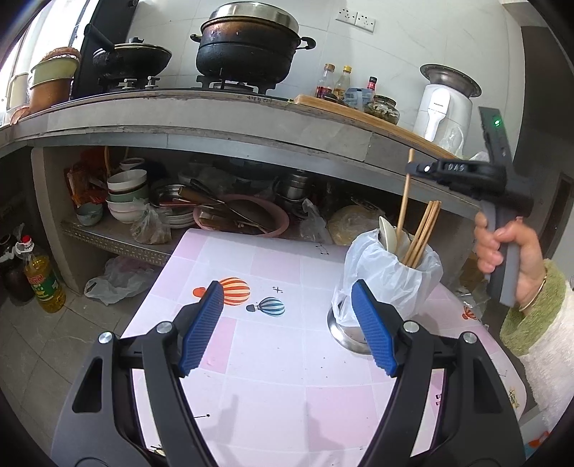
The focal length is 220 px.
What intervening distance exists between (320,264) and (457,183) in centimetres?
31.6

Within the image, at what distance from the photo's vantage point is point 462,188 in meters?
0.241

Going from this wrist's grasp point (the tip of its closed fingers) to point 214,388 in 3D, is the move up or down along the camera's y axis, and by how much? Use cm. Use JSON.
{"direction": "down", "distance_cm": 15.6}

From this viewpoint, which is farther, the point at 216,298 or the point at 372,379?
the point at 372,379

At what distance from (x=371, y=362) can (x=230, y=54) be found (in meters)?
0.675

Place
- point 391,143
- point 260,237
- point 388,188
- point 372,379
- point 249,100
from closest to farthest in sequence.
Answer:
point 372,379, point 249,100, point 391,143, point 388,188, point 260,237

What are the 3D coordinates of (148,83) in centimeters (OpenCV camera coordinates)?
(-33.2, -34.4, 35.7)

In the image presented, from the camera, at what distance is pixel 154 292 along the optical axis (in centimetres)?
30.0

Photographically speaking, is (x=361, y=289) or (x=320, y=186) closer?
(x=361, y=289)

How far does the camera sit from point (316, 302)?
37.4 centimetres

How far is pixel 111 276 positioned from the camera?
28.75 inches

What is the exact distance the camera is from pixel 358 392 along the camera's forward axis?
0.745 feet

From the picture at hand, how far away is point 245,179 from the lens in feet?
2.551

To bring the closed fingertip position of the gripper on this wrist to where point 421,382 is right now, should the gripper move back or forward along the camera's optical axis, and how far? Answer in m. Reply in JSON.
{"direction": "back", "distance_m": 0.083}

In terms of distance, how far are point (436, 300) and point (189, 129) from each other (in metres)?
0.644

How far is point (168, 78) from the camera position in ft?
2.282

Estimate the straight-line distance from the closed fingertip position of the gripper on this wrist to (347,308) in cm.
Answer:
19.1

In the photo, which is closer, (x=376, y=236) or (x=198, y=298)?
(x=376, y=236)

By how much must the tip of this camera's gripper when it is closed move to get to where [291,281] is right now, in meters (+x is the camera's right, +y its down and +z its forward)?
(0.006, 0.064, 0.276)

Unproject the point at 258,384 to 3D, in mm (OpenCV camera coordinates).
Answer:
(-37, 193, 221)

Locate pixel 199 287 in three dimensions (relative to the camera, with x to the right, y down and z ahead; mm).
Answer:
(-149, 99, 340)

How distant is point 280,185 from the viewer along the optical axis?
86.1 cm

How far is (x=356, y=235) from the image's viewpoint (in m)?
0.607

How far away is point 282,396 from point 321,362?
0.079m

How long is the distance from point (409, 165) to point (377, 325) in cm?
26.3

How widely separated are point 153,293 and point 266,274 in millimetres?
211

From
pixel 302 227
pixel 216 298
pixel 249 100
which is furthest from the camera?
pixel 302 227
